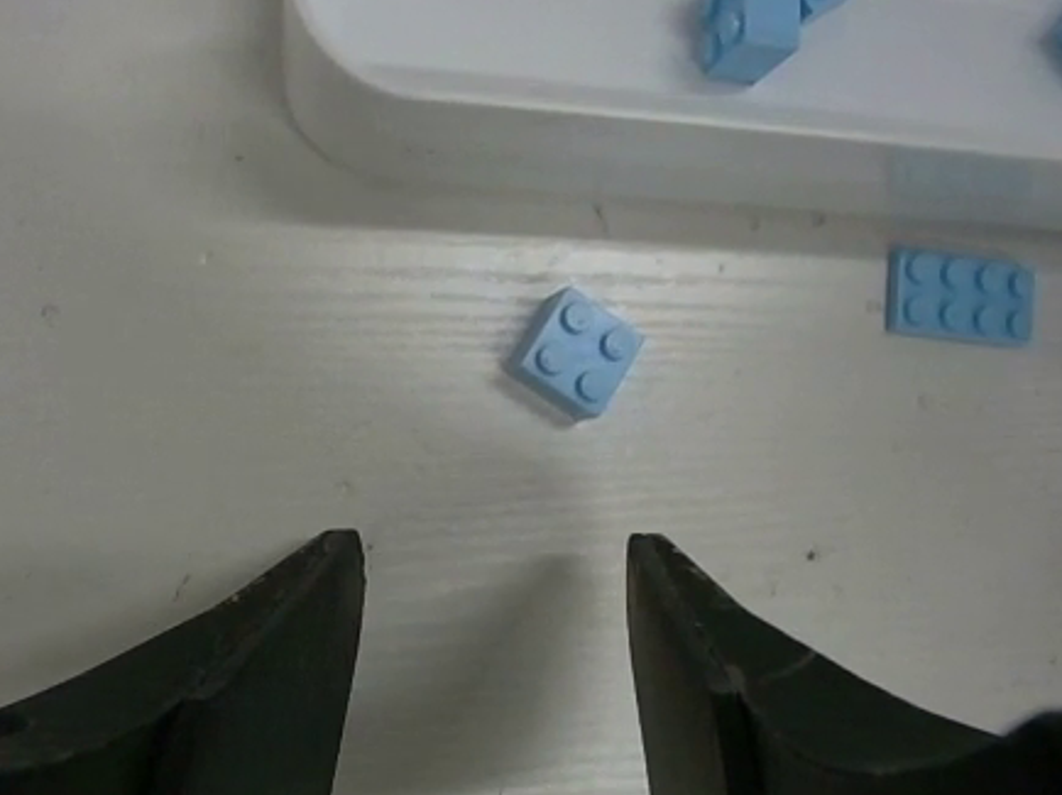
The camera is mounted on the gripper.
Q: If this image were projected onto a thin translucent screen, which side of the blue cube @ x=747, y=20 would the small blue brick @ x=955, y=299 seem to be on, right or left, to someone standing beside the projector? Format: JSON
A: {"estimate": "right"}
Q: Looking at the front of a transparency of this image, is the small blue brick @ x=955, y=299 on the left or right of the blue cube @ x=747, y=20? Format: JSON
A: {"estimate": "right"}
